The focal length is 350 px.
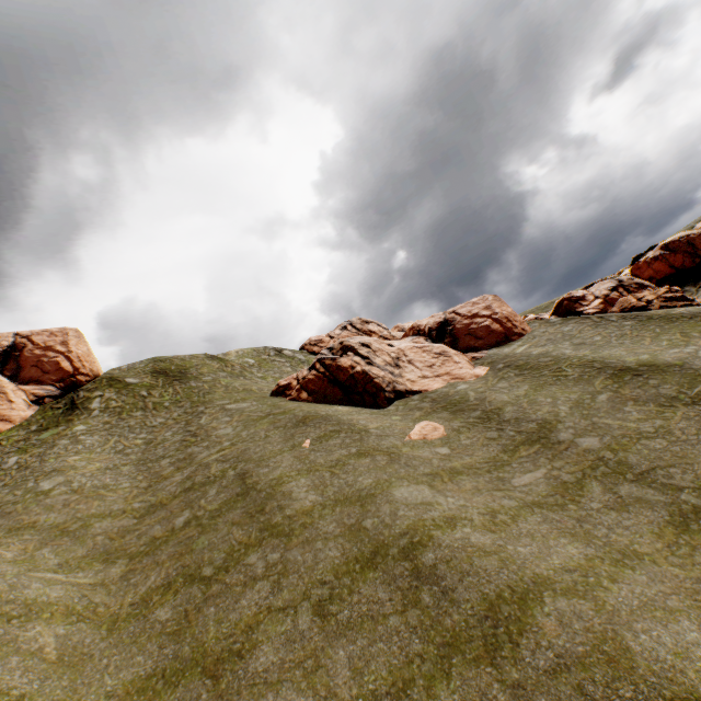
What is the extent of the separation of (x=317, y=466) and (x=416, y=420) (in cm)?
802

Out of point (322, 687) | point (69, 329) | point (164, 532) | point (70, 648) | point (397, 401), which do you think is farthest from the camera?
point (69, 329)

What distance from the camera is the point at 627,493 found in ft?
42.1

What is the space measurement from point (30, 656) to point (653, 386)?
88.7 feet

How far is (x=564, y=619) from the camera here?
28.1ft

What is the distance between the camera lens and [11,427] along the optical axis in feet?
104

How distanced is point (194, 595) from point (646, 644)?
41.8ft

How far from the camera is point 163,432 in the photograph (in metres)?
28.7

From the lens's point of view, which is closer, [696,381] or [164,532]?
[164,532]

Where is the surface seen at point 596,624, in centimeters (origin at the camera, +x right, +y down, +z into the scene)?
(585, 653, 834)

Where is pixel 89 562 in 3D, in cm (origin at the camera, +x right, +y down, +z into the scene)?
(-1083, 879, 1453)

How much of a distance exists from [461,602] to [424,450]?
30.2 feet

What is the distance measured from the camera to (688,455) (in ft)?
44.4

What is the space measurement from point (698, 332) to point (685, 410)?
10.1m

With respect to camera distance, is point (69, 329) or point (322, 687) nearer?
point (322, 687)

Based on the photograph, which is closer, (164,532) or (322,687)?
(322,687)

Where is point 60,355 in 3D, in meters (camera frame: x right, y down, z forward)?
(-32.73, 0.56, 39.59)

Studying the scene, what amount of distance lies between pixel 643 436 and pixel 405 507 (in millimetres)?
10988

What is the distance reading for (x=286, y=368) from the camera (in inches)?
1873

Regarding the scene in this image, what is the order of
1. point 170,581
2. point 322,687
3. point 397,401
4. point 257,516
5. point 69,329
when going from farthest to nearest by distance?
point 69,329
point 397,401
point 257,516
point 170,581
point 322,687

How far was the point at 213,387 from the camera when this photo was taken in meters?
36.2

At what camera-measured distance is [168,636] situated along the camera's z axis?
10.7 metres

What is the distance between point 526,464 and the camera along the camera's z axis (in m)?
15.9
